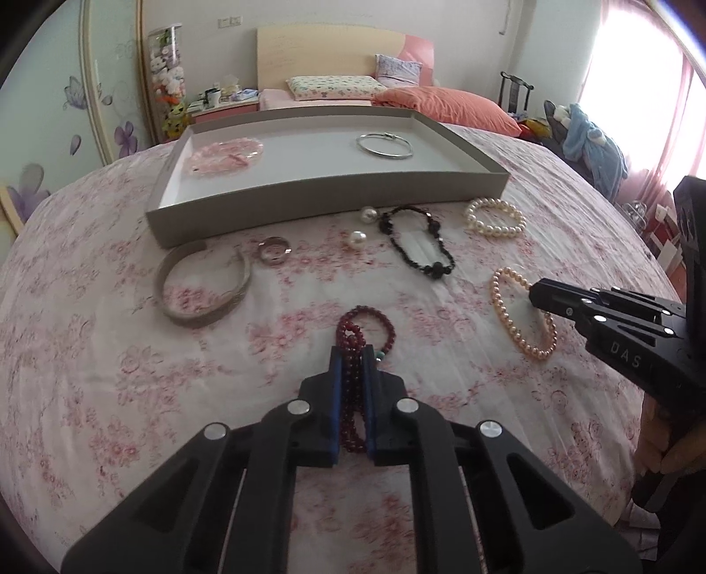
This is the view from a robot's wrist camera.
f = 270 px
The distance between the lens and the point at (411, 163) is 27.1 cm.
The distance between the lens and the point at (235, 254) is 16.8 cm.
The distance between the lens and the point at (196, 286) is 14.8 cm.
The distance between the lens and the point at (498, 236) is 21.1 cm.
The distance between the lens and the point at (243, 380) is 11.8 cm.
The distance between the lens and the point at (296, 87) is 137.5 cm.
